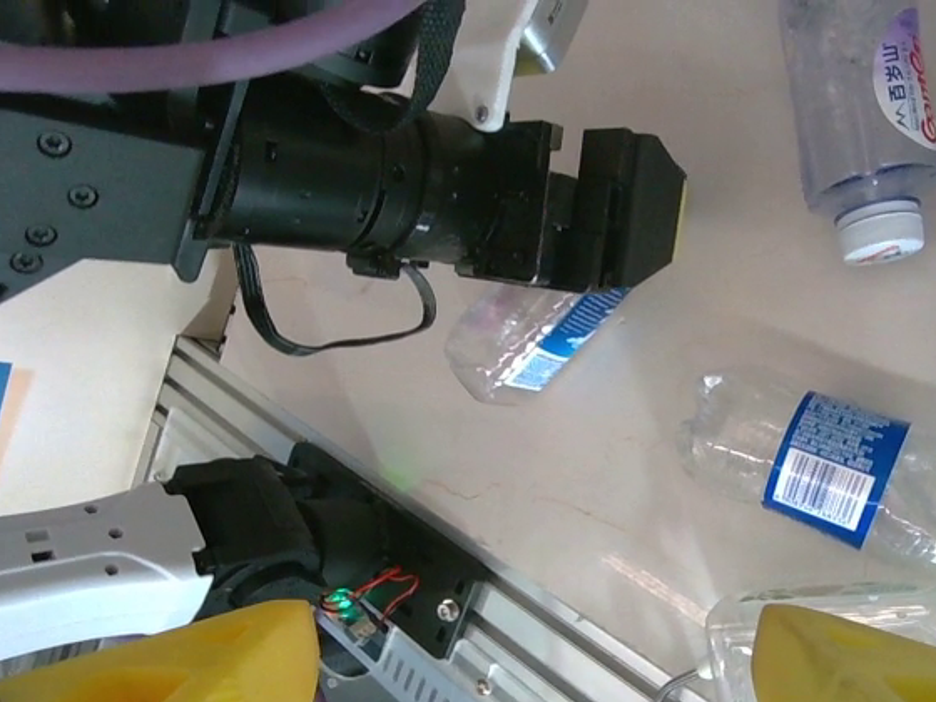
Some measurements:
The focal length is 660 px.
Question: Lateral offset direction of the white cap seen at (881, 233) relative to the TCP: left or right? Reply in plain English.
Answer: Right, no doubt.

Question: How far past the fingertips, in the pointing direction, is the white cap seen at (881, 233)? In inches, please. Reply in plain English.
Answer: It's 8.0 inches.

